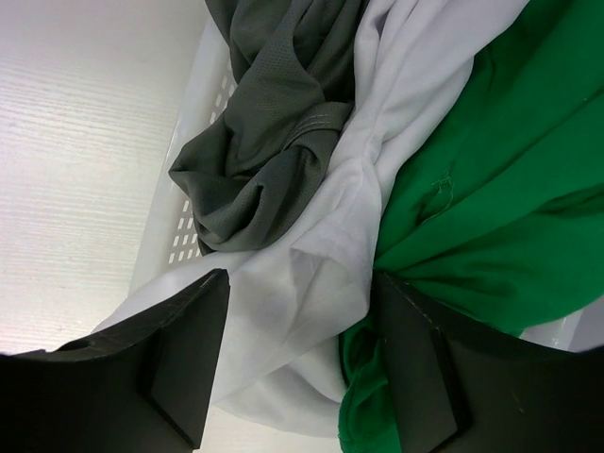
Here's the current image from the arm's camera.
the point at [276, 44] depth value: 140 millimeters
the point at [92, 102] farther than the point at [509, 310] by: 141 millimeters
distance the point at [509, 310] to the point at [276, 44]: 132 millimeters
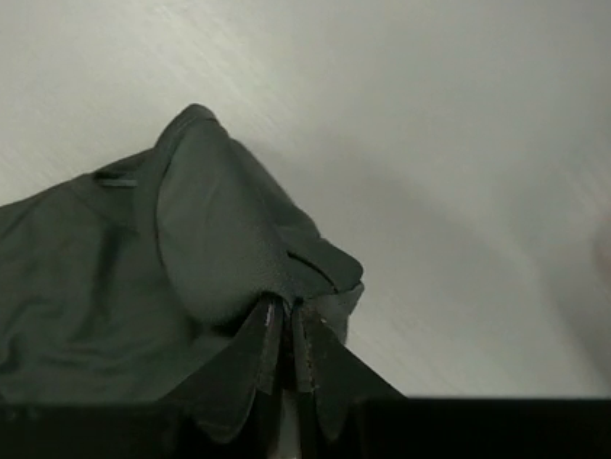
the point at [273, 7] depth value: 362 millimeters
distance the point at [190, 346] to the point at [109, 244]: 77 millimeters
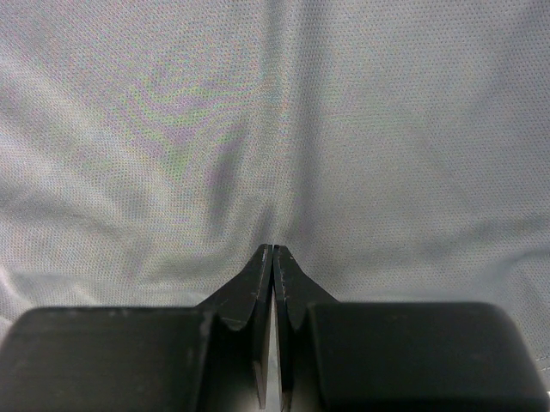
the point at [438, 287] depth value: 174 millimeters
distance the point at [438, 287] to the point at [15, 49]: 221 millimeters
